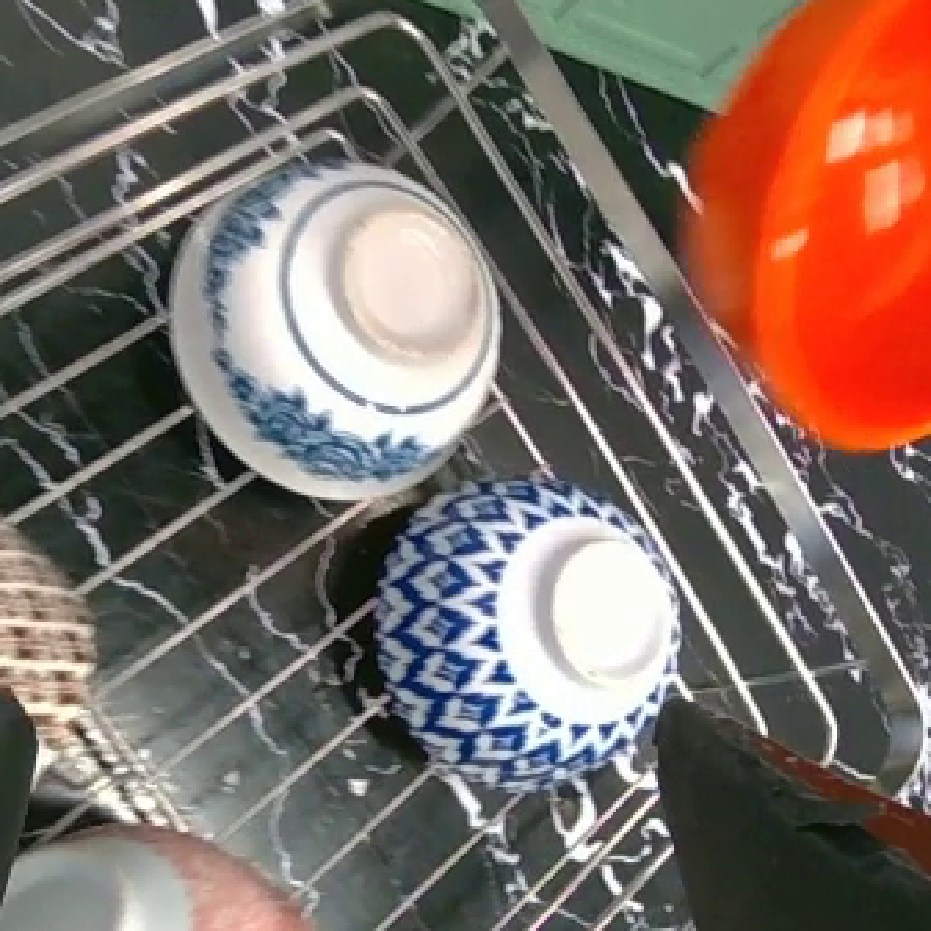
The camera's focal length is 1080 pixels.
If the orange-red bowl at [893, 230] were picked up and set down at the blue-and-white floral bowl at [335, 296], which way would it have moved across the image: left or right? Left.
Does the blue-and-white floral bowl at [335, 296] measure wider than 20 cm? No.
